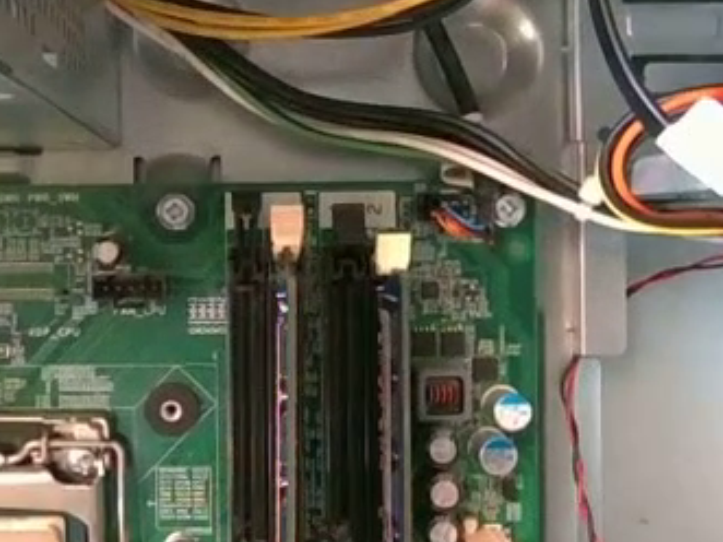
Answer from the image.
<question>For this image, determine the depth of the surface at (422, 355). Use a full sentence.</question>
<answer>The estimated depth of the surface at (422, 355) from the camera is 19.3 centimetres.</answer>
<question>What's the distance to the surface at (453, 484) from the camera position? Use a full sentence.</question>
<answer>The estimated depth of the surface at (453, 484) from the camera is 18.5 centimetres.</answer>
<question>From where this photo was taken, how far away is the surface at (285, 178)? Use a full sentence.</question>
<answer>From the lens, the surface at (285, 178) is about 19.7 centimetres away.</answer>
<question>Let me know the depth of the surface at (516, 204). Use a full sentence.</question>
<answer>In this image, the depth of the surface at (516, 204) is roughly 19.4 centimetres.</answer>
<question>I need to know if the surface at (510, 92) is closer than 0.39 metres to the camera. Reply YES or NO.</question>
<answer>YES</answer>
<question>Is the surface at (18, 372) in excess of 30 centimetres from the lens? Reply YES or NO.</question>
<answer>NO</answer>
